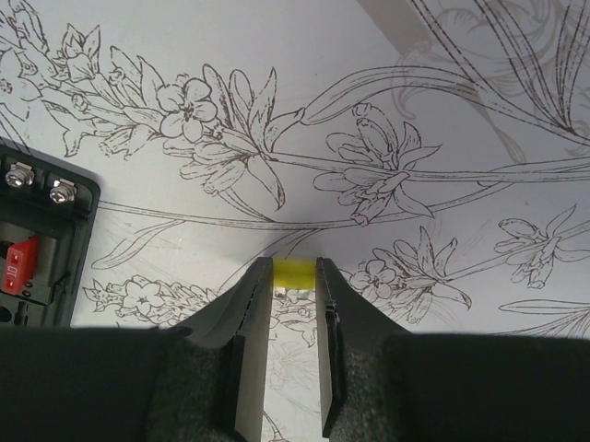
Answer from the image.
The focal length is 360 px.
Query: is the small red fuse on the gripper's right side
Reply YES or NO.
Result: NO
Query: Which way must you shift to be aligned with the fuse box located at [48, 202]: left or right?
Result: Left
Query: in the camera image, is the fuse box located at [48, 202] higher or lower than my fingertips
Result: Higher
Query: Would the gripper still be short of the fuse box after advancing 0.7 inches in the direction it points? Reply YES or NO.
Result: NO
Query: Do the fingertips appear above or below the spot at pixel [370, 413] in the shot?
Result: Above
